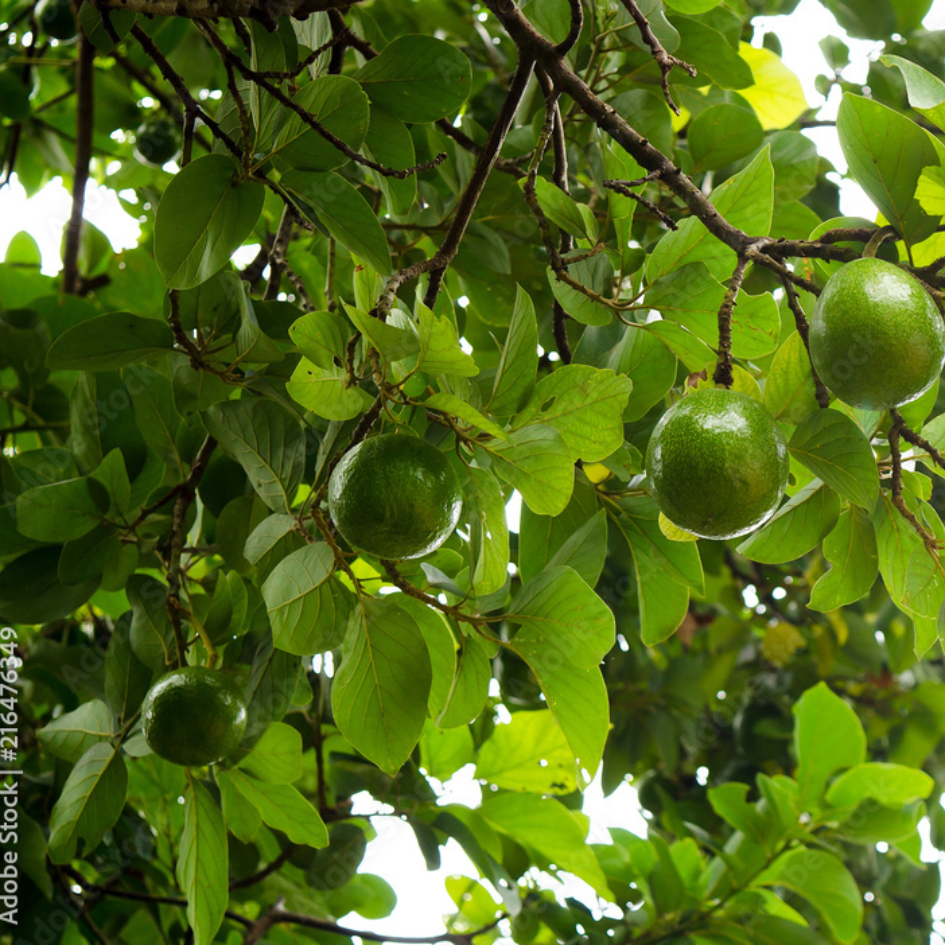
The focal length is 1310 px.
Side to side, the width of the green leaf near column 567, row 653 is about 6.1 centimetres.
Side to side, the width of the green avocado fruit near column 877, row 335 is about 9.2 centimetres.
Side to side, the width of the fruit stem near column 726, row 323 is about 0.8 centimetres.
The overall length of the fruit stem near column 726, row 323 works out to 8.7 centimetres.
In the real world, the longest dimension of the green leaf near column 567, row 653 is about 14.4 centimetres.
From the lens, the green avocado fruit near column 877, row 335 is about 79.3 centimetres away.
